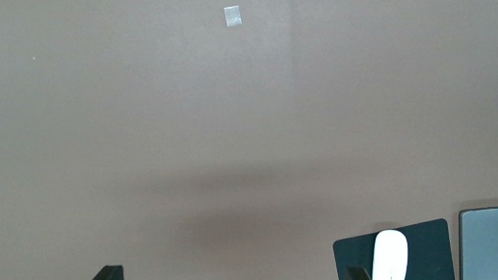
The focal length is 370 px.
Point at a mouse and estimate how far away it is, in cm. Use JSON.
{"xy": [388, 273], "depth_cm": 65.1}
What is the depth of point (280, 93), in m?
0.619
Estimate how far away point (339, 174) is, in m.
0.641
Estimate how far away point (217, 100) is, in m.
0.618
